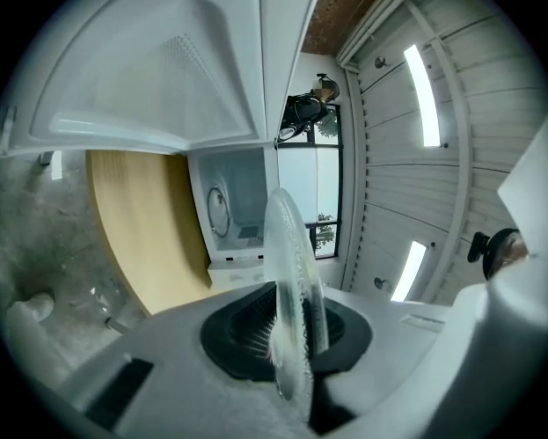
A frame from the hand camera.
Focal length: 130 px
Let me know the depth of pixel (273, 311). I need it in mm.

95

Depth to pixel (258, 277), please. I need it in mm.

381

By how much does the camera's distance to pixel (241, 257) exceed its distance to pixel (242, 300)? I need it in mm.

316

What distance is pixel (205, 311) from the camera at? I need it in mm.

61

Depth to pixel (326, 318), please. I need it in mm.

65

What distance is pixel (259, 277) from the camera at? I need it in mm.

381

